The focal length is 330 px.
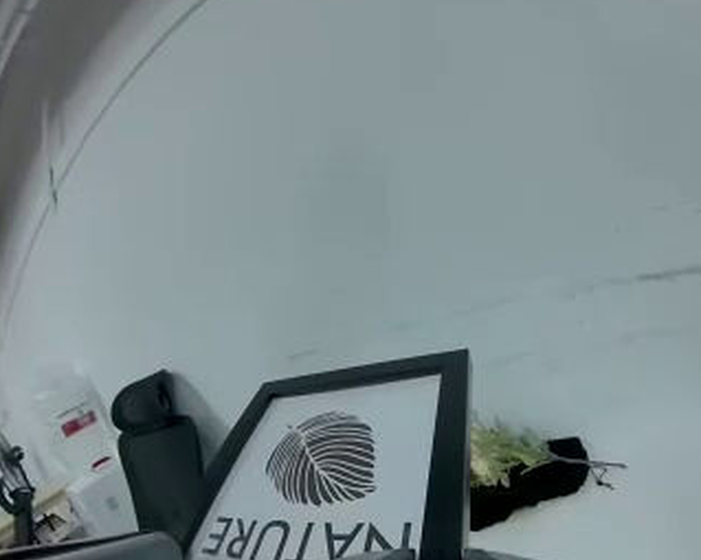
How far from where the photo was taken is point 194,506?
14.5 cm

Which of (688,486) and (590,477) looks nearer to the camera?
(688,486)

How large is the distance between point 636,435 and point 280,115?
1005 millimetres

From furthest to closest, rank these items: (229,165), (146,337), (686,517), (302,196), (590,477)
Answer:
(146,337) → (229,165) → (302,196) → (590,477) → (686,517)

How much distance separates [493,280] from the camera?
0.561 meters

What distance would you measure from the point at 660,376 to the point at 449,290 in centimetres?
42.3

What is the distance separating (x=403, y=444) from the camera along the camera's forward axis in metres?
0.130

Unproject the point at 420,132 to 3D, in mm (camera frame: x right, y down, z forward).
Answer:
(119, -280, 628)

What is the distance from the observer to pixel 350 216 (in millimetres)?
702

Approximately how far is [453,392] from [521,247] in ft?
1.572

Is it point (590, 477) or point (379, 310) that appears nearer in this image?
point (590, 477)

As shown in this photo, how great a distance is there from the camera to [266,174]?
809 millimetres

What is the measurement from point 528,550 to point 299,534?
0.390 m

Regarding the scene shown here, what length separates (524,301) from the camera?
53.3cm

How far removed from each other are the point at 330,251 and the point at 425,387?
59.1 cm

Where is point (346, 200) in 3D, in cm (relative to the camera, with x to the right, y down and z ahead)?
(-1.1, -16.0, 70.6)

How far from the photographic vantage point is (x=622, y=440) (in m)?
0.422

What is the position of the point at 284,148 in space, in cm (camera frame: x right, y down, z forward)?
(-15.1, -29.5, 78.3)

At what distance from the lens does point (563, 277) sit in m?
0.500

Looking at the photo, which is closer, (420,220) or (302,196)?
(420,220)

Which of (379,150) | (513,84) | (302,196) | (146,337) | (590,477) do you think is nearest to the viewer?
(590,477)

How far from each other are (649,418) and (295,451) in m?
0.629

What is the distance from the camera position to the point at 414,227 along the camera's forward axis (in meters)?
0.635
